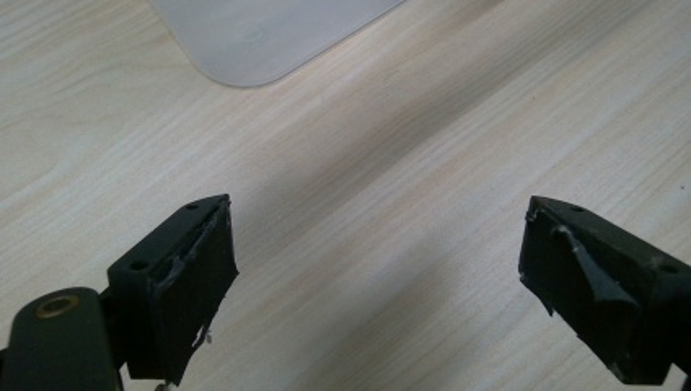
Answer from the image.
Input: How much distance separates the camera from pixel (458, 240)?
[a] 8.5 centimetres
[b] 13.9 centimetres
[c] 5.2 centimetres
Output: [b] 13.9 centimetres
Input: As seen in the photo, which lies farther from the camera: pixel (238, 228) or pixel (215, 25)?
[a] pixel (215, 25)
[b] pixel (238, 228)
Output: [a] pixel (215, 25)
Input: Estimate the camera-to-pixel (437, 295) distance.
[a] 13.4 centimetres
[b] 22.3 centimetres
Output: [a] 13.4 centimetres
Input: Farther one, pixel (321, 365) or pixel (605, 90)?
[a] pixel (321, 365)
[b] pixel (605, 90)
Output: [b] pixel (605, 90)
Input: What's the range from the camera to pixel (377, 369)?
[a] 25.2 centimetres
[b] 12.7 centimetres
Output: [b] 12.7 centimetres
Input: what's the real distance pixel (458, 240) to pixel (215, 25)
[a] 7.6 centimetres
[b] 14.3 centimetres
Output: [b] 14.3 centimetres
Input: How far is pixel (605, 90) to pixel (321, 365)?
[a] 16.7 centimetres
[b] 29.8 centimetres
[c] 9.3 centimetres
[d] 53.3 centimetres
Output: [a] 16.7 centimetres
